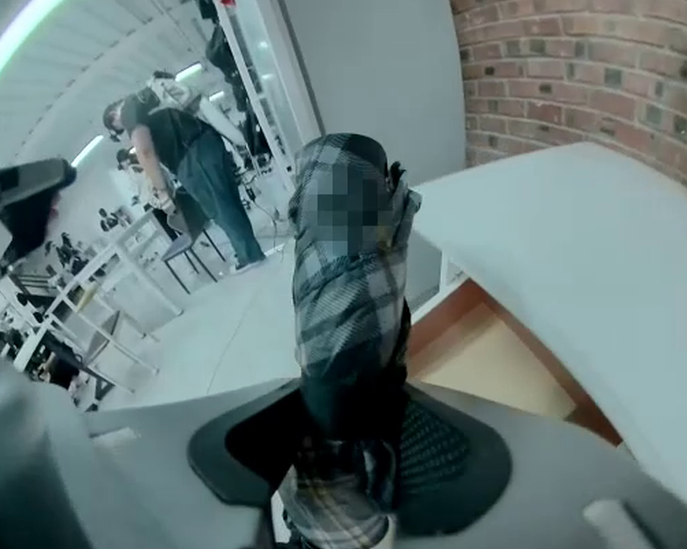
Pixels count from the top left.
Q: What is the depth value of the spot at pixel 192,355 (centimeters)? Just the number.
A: 109.5
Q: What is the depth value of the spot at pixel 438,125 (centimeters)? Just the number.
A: 51.6
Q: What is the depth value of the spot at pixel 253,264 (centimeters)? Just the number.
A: 156.5
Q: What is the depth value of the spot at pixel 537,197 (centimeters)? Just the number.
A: 17.9
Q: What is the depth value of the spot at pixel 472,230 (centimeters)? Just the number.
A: 17.2
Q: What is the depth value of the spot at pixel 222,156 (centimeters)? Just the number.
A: 107.0
